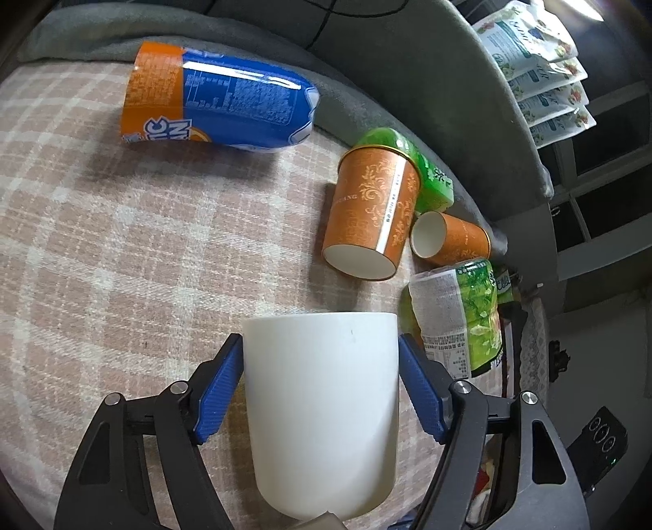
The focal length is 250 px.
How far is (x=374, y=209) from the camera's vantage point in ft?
0.494

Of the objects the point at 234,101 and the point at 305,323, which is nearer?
the point at 305,323

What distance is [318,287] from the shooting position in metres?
0.175

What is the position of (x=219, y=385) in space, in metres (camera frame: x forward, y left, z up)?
(0.081, 0.038, -0.042)

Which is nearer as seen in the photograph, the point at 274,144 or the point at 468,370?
the point at 274,144

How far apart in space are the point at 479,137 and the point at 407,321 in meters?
0.263

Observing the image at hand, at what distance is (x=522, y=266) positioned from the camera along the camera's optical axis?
0.633 m

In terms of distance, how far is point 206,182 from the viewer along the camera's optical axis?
14.2 centimetres

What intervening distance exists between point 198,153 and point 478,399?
0.199m

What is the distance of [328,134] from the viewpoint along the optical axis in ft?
0.762

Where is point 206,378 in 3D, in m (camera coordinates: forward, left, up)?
(0.078, 0.041, -0.039)

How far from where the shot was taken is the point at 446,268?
18.5 centimetres

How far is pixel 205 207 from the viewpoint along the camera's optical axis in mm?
138

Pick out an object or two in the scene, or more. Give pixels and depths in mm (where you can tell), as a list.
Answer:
- green-label bottle [460, 314]: 174 mm
- green bottle [419, 167]
- blue-orange bottle [215, 109]: 106 mm
- plain white cup [321, 403]: 76 mm

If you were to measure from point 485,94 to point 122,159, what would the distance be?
1.153ft

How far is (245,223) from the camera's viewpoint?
0.153 meters

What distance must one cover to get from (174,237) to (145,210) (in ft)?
0.081

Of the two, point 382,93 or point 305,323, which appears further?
point 382,93
